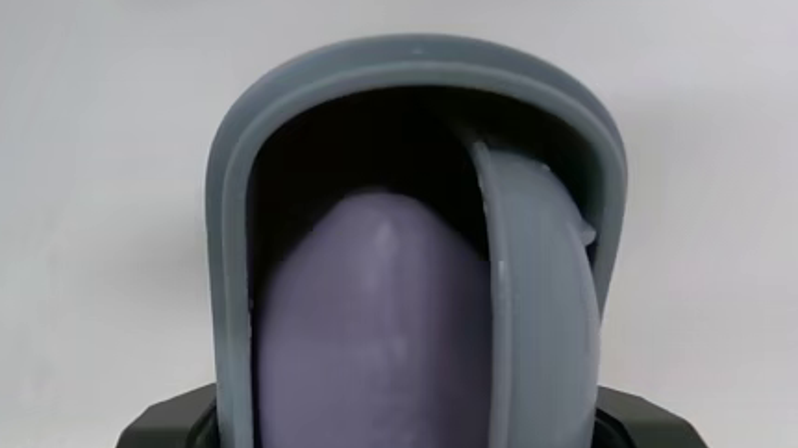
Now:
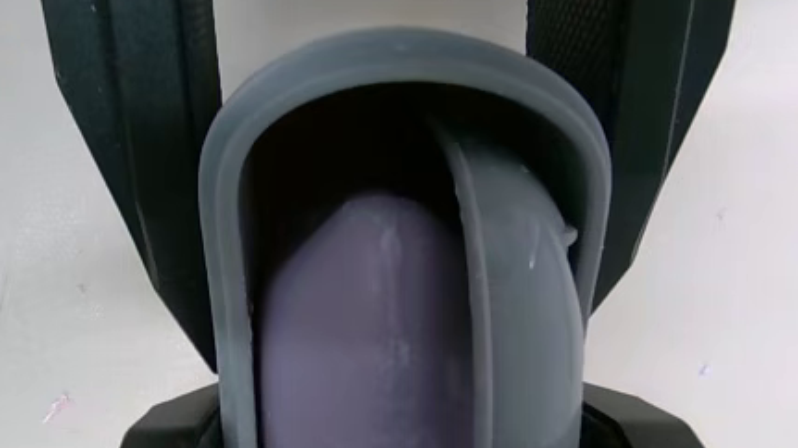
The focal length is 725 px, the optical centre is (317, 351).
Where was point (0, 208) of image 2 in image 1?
out of view
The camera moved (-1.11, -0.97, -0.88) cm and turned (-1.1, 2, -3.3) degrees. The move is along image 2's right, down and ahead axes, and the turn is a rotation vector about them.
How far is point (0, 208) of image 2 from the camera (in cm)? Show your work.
In image 1: out of view, so can't triangulate
Estimated depth: about 14.3 cm
